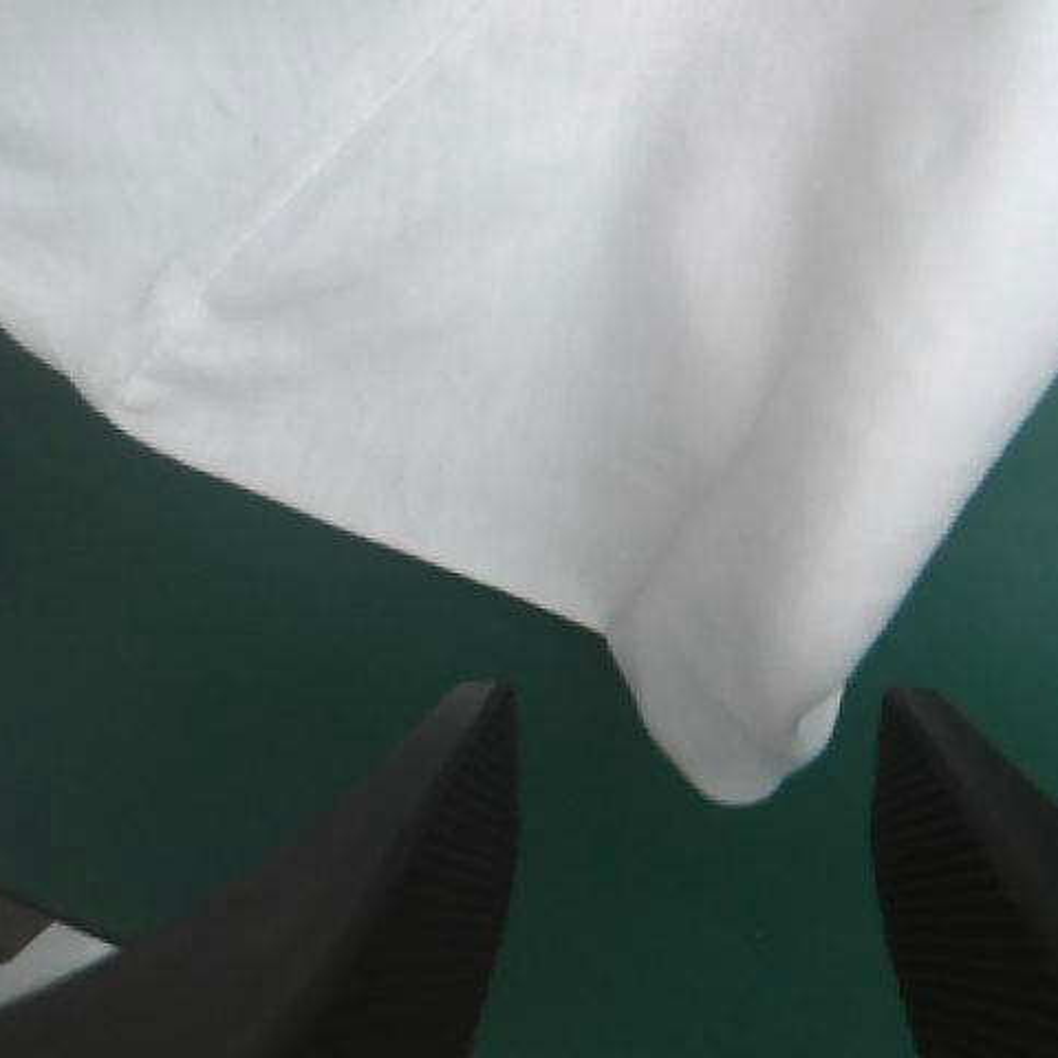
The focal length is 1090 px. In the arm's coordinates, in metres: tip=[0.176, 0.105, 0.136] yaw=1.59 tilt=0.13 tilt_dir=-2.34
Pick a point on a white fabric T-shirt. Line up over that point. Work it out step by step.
White fabric T-shirt: at (624, 347)
Going straight down, the gripper lands at: (716, 635)
Error right in the image ≈ -0.015 m
Error up in the image ≈ 0.039 m
Image right, in the arm's axes = (cos(yaw), sin(yaw)) = (cos(1.59), sin(1.59)) = (-0.019, 1.000)
Image up, in the arm's axes = (-sin(yaw), cos(yaw)) = (-1.000, -0.019)
Move = error right · image right + error up · image up = -0.015 · (-0.019, 1.000) + 0.039 · (-1.000, -0.019) = (-0.039, -0.016) m
Goal = tip + move = (0.176, 0.105) + (-0.039, -0.016) = (0.137, 0.089) m
Distance to move = √((-0.039)² + (-0.016)²) = 0.042 m
Lined up before moving (within 0.02 m)? 0.042 ≥ 0.02, so no
